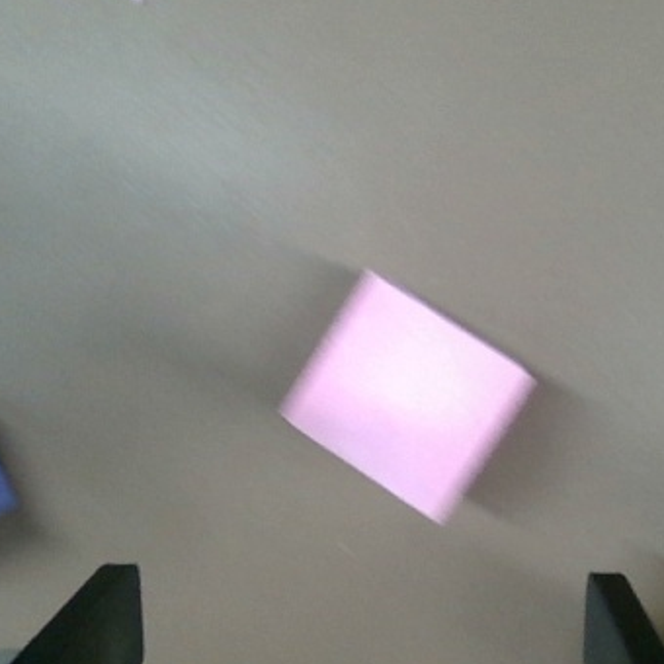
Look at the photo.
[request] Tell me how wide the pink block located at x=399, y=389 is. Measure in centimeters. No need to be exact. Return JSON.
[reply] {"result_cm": 7}
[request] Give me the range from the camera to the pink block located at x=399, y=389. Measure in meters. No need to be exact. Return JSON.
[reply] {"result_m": 0.26}
